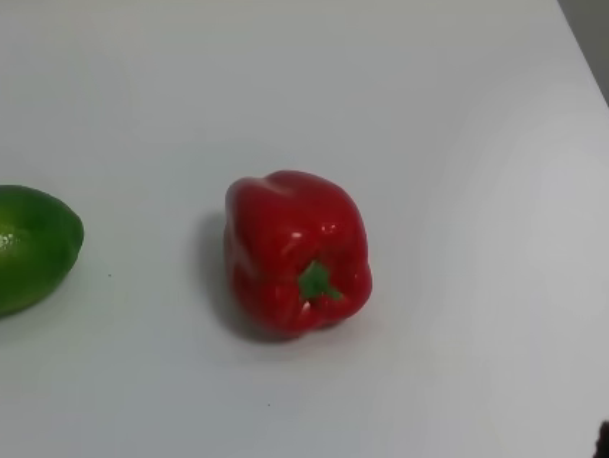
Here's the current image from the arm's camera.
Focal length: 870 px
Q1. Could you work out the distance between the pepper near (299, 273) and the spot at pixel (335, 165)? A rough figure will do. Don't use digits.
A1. one hundred thirty-one millimetres

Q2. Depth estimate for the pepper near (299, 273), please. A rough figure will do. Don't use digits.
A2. four hundred twenty millimetres

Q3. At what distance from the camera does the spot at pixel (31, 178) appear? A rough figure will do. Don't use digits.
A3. five hundred nine millimetres

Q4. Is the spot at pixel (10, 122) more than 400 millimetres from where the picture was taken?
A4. yep

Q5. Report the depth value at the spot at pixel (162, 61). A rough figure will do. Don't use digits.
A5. five hundred ninety-one millimetres

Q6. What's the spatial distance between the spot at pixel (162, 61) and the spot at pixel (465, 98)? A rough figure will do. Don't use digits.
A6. two hundred three millimetres

